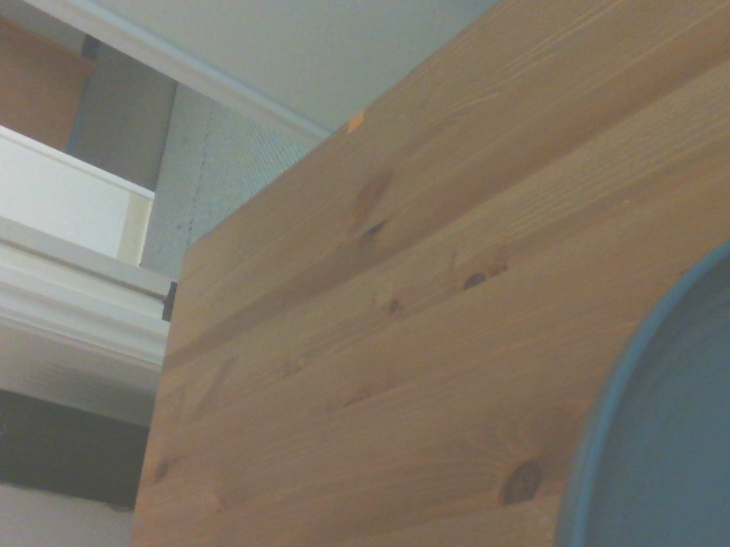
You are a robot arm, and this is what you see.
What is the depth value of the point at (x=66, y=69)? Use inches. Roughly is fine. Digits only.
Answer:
200
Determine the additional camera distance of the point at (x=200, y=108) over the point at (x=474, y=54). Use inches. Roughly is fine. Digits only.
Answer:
117
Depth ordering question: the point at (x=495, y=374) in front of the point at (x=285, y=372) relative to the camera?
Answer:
Yep
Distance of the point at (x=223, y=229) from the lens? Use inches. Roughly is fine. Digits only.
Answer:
34
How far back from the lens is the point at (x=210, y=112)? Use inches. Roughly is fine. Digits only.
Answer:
136
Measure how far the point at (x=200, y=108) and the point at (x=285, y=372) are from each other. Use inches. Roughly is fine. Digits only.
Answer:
122
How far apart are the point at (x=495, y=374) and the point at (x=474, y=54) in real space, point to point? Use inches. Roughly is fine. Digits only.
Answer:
10
